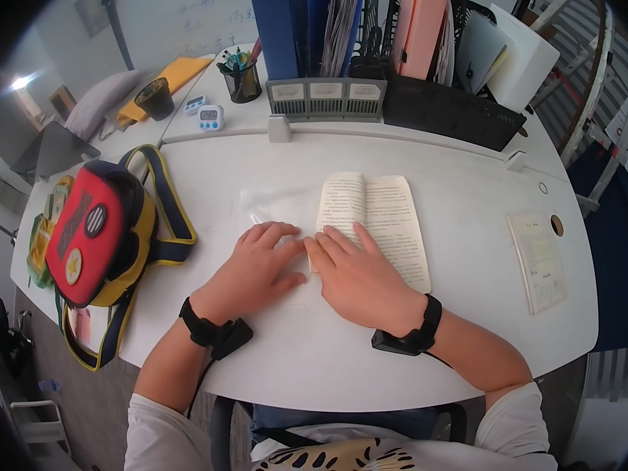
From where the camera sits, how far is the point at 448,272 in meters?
0.352

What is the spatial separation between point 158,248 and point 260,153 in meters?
0.270

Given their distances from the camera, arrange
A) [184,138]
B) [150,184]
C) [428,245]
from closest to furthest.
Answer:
[428,245] → [150,184] → [184,138]

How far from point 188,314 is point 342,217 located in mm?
262

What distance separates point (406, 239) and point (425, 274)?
64mm

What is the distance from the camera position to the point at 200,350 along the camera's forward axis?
26.7 cm

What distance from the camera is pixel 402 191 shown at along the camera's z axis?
396mm

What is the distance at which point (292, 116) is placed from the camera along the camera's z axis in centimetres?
46.1

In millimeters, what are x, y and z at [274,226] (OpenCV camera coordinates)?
(-56, -13, 337)

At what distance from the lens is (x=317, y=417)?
15.89 inches

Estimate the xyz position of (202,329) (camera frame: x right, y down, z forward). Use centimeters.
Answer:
(-13.7, 11.3, 25.7)

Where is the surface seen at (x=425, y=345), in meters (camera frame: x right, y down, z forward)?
(0.129, 0.129, 0.240)

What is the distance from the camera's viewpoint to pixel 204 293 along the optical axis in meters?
0.279

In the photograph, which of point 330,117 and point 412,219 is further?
point 330,117

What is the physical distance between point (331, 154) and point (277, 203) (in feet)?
0.483

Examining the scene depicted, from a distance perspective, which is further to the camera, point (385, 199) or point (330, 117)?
point (330, 117)

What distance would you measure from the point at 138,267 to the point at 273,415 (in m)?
0.408

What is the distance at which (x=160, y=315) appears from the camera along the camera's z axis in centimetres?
36.1

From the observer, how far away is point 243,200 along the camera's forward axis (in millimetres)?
411

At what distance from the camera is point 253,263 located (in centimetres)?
30.5

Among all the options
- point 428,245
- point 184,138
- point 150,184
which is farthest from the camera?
point 184,138

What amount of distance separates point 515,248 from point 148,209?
0.717 metres
